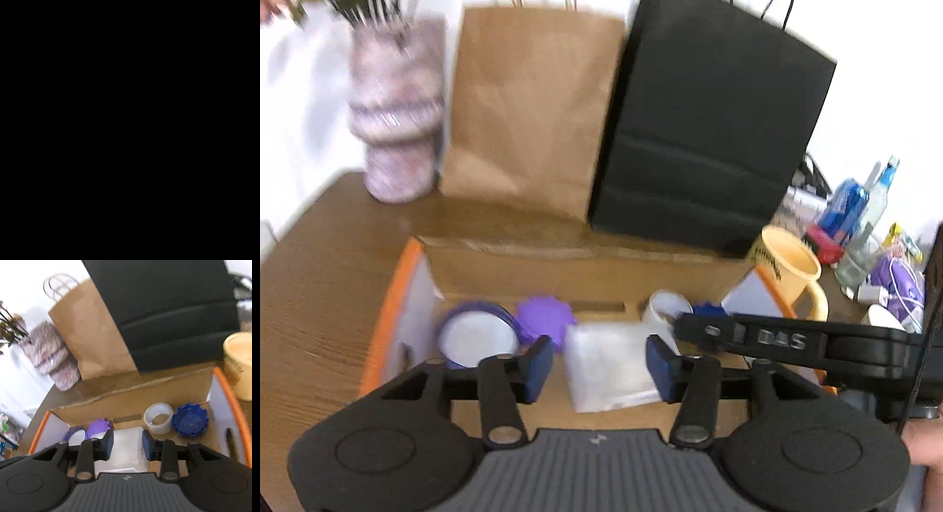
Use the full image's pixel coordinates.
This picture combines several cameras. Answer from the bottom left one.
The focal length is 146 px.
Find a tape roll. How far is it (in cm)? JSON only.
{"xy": [159, 418], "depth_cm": 23.6}
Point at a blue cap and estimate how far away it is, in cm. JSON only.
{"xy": [190, 423], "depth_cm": 19.7}
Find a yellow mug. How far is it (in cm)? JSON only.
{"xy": [249, 367], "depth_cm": 14.4}
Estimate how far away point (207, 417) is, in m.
0.185
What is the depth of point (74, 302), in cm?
29.3
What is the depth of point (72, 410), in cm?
28.3
